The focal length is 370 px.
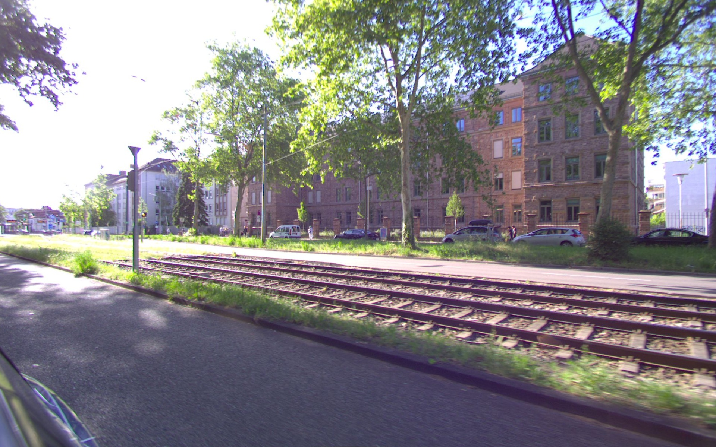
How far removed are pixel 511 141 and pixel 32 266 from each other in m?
43.9

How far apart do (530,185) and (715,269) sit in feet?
82.1

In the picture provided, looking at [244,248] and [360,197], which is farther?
[360,197]

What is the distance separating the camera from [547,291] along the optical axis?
891 cm

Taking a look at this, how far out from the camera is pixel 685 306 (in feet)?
24.0

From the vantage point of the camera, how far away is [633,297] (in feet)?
25.9

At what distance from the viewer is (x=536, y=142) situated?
3625 centimetres

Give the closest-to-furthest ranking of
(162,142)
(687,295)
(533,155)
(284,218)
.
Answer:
1. (687,295)
2. (533,155)
3. (162,142)
4. (284,218)

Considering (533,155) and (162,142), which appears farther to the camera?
(162,142)

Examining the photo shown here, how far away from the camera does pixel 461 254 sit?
62.1 feet

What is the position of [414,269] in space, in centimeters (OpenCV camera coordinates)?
(231, 170, 1378)

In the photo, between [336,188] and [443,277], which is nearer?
[443,277]

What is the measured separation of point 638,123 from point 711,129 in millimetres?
4938

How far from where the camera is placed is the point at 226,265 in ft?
51.5

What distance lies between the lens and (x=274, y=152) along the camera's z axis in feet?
124

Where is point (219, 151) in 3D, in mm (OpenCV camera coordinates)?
(-16580, -8600, 46437)

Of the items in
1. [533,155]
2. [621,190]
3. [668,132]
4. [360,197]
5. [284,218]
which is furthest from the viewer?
[284,218]

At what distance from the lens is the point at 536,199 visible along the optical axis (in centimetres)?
3616

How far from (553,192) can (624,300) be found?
101 feet

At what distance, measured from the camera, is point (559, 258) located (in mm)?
16263

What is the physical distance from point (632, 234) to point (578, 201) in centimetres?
2146

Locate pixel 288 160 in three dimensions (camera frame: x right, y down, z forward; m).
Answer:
(-6.69, -6.27, 38.97)

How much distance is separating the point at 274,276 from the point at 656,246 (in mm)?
18685
